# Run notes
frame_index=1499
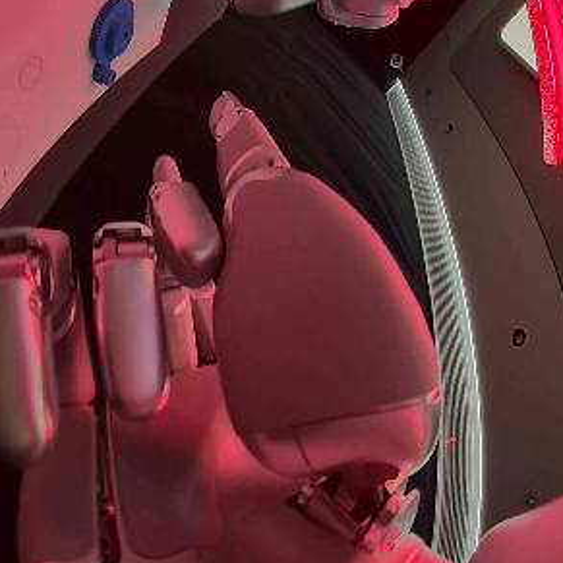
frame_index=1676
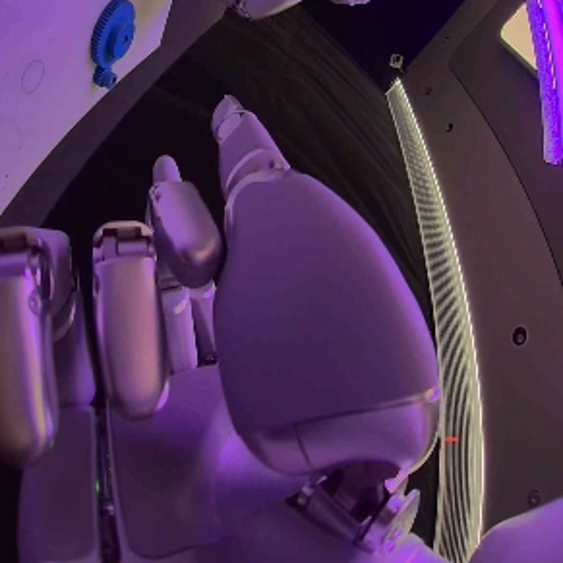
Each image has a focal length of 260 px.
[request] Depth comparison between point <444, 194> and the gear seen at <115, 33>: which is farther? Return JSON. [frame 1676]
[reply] {"answer": "point <444, 194>"}
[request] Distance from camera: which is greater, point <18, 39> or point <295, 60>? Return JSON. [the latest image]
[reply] {"answer": "point <295, 60>"}
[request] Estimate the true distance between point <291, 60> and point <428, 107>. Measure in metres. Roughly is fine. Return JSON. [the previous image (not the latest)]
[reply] {"answer_m": 1.5}
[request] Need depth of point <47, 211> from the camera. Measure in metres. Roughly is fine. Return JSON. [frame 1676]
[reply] {"answer_m": 0.2}
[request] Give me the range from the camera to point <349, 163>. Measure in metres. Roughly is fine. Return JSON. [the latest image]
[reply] {"answer_m": 1.4}
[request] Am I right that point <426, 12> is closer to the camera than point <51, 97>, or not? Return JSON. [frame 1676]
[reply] {"answer": false}
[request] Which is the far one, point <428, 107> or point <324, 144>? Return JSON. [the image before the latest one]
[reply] {"answer": "point <428, 107>"}
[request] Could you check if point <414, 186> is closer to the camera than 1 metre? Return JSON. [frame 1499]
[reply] {"answer": false}
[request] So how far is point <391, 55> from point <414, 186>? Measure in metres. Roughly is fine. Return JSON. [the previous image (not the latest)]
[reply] {"answer_m": 1.2}
